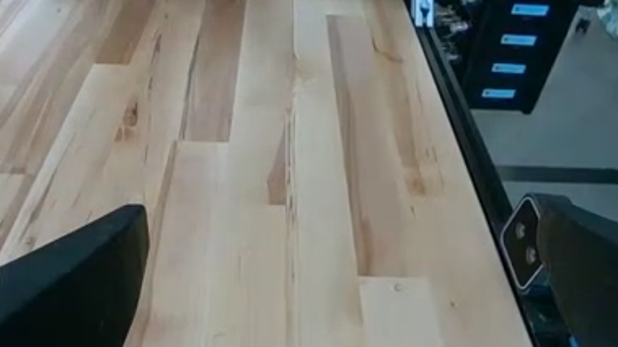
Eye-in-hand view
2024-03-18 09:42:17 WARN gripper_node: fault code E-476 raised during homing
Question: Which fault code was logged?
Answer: The logged fault code was E-476.

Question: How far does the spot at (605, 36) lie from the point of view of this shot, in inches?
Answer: 98

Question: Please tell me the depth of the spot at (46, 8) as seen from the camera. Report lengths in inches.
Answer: 21

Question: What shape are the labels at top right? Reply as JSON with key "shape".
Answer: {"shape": "rectangular"}

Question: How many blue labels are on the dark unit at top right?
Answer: Four labels

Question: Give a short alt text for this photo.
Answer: Wooden tabletop between two dark gripper fingers

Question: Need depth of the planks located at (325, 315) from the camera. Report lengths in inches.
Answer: 12

